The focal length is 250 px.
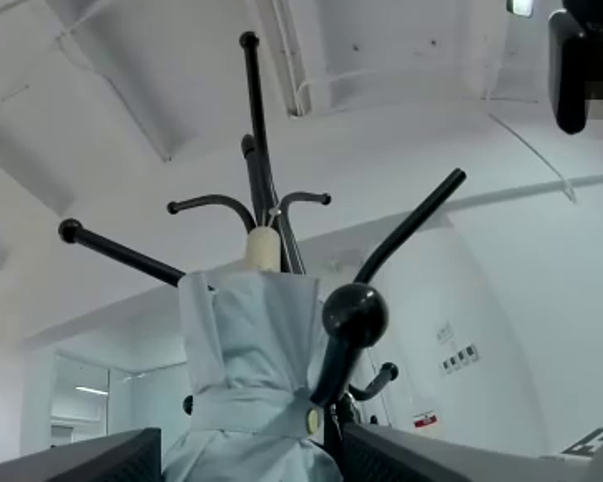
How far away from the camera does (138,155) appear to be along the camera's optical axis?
206.9cm

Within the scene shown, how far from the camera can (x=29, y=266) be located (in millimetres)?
1828

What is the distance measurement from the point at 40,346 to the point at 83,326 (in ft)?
2.589

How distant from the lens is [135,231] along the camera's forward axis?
1652 mm

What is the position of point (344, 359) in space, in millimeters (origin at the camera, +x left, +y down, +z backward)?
(-19, 48, -96)

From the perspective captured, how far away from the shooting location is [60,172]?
1.910 meters

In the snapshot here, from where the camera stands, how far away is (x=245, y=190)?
1.664 meters

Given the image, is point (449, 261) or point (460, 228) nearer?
point (460, 228)

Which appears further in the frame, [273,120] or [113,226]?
[273,120]

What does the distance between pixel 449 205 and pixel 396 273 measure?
1180 mm

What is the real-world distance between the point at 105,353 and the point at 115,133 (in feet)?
8.898

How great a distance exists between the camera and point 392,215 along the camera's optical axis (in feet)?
4.437

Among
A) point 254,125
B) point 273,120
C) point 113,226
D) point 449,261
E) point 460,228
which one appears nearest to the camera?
point 254,125

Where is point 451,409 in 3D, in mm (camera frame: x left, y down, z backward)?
(-1188, 1171, -1515)

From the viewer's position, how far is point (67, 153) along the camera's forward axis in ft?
6.007

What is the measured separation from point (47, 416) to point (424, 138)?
4.244 metres

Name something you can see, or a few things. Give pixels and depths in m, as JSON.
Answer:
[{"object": "black knobbed hook", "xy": [354, 319], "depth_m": 0.073}]

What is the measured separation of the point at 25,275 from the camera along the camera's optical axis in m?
1.763
